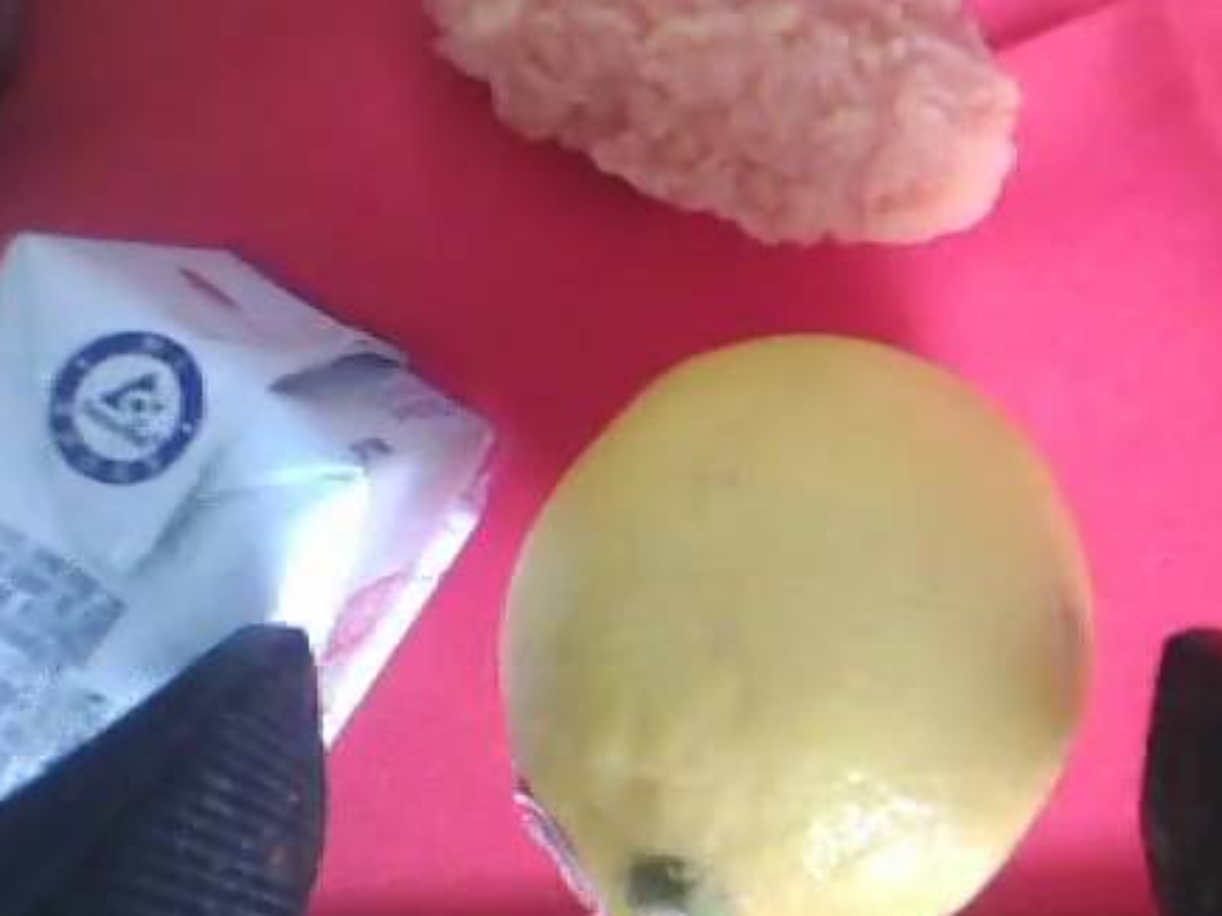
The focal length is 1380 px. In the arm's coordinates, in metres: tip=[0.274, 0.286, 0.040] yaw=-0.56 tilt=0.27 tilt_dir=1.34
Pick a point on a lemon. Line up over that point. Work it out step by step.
Lemon: pixel (790, 650)
Spot straight below the gripper: (748, 730)
Error right in the picture: about 0.003 m
Error up in the picture: about 0.010 m
Picture right, in the arm's axes = (cos(yaw), sin(yaw)) = (cos(-0.56), sin(-0.56)) = (0.847, -0.531)
Picture up, in the arm's axes = (-sin(yaw), cos(yaw)) = (0.531, 0.847)
Move = error right * picture right + error up * picture up = 0.003 * (0.847, -0.531) + 0.010 * (0.531, 0.847) = (0.008, 0.007) m
Goal = tip + move = (0.274, 0.286) + (0.008, 0.007) = (0.282, 0.293) m
Distance to move = sqrt(0.008^2 + 0.007^2) = 0.011 m
Lined up before the move (within 0.02 m)? 0.011 < 0.02, so yes
